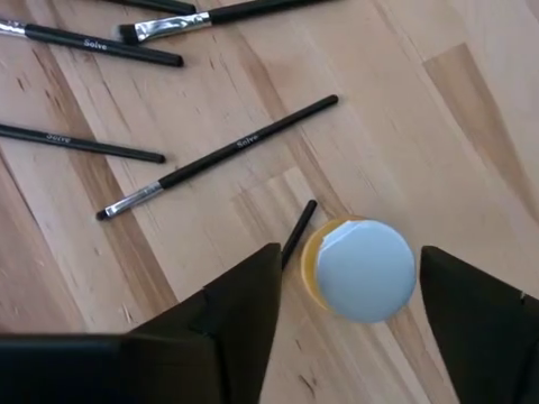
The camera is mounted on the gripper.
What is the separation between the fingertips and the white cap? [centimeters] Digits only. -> 1.4
